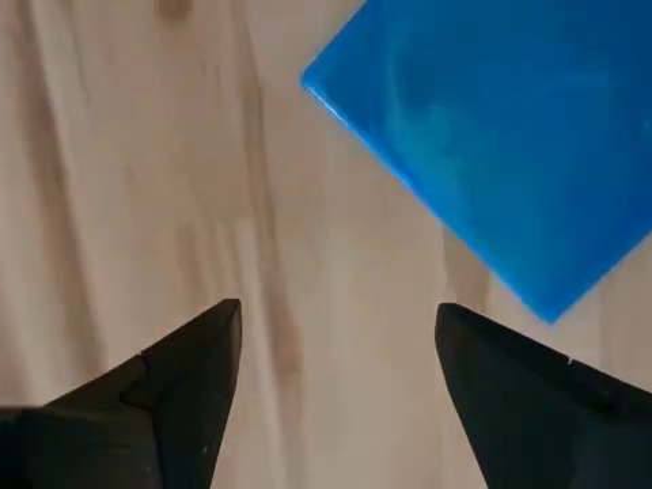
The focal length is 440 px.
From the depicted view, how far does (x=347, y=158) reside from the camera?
229 mm

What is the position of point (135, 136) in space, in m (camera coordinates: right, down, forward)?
(-0.098, -0.055, 0.220)

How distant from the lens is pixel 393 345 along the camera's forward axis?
10.03 inches

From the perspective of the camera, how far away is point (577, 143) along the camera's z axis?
230 millimetres

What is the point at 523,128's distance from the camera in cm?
22.6

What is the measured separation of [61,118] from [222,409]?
0.195 meters

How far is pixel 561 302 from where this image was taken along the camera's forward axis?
0.818 ft

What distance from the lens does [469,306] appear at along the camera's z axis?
0.820 ft

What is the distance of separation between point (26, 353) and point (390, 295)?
209 millimetres

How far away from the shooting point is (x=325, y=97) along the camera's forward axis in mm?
220

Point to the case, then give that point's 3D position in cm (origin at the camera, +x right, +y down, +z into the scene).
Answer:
(522, 136), at (9.9, -5.5, 22.7)

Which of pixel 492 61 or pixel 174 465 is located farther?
pixel 492 61

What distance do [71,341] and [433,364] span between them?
0.683 feet

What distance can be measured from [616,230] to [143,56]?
262mm

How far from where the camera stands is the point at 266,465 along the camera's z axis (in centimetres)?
26.4

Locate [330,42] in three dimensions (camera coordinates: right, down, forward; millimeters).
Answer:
(2, -98, 215)
